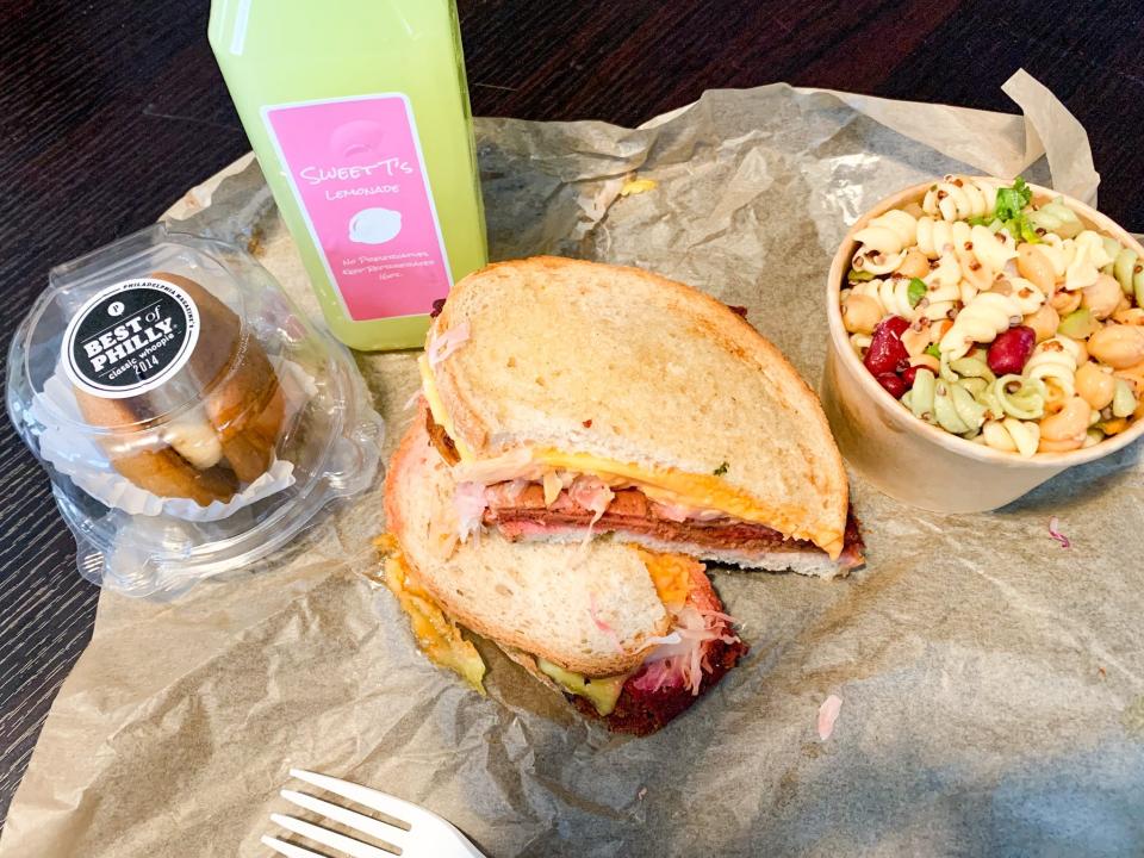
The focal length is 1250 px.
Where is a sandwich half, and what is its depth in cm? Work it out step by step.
Pixel: (632, 421)
Endpoints: (428, 339), (857, 528)
Span in the image = sqrt((857 - 428)^2 + (528 - 339)^2) = 469 px
Physical span: about 13.8 cm
Depth = focal length * physical span / span in the image = 1250 * 13.8 / 469 = 36.8 cm
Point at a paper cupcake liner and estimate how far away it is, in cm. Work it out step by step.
Pixel: (125, 491)
Endpoints: (39, 451), (292, 465)
Span in the image = sqrt((292 - 39)^2 + (465 - 451)^2) = 253 px
Physical span: about 7.5 cm
Depth = focal length * physical span / span in the image = 1250 * 7.5 / 253 = 37.1 cm
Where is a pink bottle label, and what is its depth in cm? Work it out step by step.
Pixel: (365, 200)
Endpoints: (324, 103), (412, 312)
Span in the image = sqrt((412 - 324)^2 + (312 - 103)^2) = 227 px
Physical span: about 6.7 cm
Depth = focal length * physical span / span in the image = 1250 * 6.7 / 227 = 36.9 cm
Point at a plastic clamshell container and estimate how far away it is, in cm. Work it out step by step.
Pixel: (186, 411)
Endpoints: (47, 290), (311, 518)
Span in the image = sqrt((311 - 47)^2 + (518 - 290)^2) = 349 px
Physical span: about 10.4 cm
Depth = focal length * physical span / span in the image = 1250 * 10.4 / 349 = 37.2 cm
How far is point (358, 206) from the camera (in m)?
0.373
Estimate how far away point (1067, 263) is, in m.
0.356
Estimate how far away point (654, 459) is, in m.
0.359
